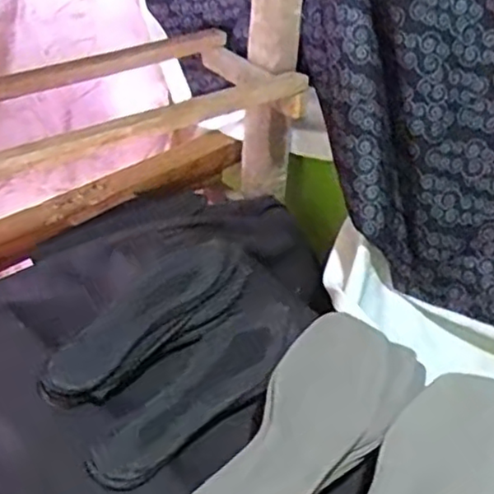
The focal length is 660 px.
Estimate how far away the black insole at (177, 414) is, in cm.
61.6
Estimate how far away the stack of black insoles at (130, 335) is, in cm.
66.6
